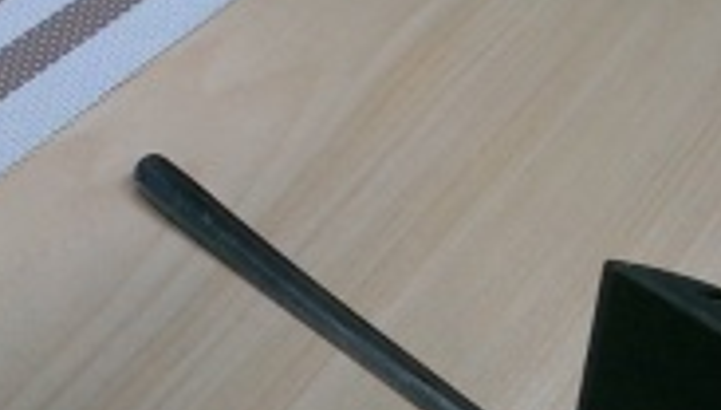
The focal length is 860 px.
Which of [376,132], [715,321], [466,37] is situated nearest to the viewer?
[715,321]

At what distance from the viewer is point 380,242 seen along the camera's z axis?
7.20 inches

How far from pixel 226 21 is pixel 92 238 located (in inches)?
2.74

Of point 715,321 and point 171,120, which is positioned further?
point 171,120

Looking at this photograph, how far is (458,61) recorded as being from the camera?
21.9 centimetres

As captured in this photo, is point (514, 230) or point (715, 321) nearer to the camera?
point (715, 321)

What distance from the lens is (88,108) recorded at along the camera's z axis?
0.596ft

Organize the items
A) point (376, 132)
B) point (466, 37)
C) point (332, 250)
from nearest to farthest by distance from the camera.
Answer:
point (332, 250) → point (376, 132) → point (466, 37)

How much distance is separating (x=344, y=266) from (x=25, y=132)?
73 mm

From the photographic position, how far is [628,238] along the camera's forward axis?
20.1 cm

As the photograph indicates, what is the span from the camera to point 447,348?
17.3 cm

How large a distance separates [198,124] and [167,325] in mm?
50

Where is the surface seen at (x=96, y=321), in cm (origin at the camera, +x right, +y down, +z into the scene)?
(-5.0, 2.2, 15.5)

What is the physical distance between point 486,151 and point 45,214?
0.10 meters

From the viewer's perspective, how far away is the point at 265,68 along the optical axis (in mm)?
202

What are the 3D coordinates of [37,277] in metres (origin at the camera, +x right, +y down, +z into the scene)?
(-0.062, 0.014, 0.156)

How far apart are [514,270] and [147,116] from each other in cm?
8.5

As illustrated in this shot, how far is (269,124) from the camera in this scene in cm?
19.3

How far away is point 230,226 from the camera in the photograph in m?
0.17

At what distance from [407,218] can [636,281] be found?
0.299 ft

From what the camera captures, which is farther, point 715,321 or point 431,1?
point 431,1

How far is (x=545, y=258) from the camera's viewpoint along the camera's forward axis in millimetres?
192

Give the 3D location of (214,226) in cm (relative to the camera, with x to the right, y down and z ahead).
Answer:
(-3.0, 0.4, 17.1)
